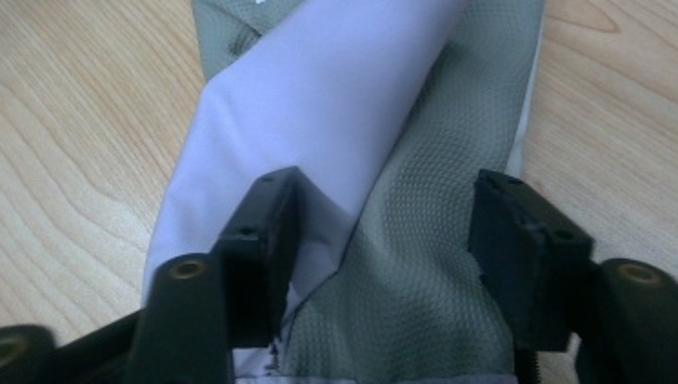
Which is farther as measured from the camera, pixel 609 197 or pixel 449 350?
pixel 609 197

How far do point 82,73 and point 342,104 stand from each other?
0.407ft

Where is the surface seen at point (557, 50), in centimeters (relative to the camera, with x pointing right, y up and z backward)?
(7.3, 4.8, -12.9)

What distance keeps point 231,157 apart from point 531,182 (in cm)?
8.9

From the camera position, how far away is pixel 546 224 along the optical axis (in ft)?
0.231

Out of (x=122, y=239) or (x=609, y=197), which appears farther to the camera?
(x=122, y=239)

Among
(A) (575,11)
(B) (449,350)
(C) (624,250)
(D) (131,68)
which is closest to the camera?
(B) (449,350)

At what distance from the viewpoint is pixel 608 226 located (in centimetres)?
11.3

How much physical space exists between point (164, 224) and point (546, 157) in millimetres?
113

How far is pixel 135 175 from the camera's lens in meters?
0.143

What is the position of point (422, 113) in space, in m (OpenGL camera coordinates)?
(0.022, 0.021, -0.104)

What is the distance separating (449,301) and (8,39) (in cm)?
20.3

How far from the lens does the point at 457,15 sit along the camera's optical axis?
3.67 inches

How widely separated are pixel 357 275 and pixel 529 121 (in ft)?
0.249

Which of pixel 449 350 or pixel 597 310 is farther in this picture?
pixel 449 350

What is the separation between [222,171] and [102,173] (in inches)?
2.80

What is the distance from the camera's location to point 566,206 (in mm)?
117

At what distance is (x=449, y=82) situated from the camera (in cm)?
10.7

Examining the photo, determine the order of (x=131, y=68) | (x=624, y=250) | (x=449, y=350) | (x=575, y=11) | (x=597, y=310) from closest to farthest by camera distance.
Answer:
(x=597, y=310), (x=449, y=350), (x=624, y=250), (x=575, y=11), (x=131, y=68)

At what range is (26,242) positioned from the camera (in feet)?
0.468

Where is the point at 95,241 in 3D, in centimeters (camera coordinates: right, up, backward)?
(-8.5, -1.7, -13.9)

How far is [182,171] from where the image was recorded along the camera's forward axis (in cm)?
10.6

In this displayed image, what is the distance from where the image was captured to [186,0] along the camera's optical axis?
0.159 metres
